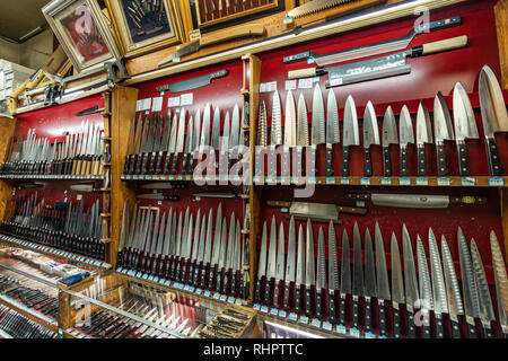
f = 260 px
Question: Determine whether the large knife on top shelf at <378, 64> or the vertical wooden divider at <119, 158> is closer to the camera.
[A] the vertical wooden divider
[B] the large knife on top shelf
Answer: B

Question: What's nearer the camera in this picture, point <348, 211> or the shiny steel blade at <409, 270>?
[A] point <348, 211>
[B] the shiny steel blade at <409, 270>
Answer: B

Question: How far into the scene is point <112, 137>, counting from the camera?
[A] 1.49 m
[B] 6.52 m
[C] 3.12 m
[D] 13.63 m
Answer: A

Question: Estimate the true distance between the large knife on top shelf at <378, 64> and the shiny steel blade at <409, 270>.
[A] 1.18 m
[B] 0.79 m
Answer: B

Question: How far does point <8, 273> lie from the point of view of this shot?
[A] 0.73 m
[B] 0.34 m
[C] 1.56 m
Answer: C

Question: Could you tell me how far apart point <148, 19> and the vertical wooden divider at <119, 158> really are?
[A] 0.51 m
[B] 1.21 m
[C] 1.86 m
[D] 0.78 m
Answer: D

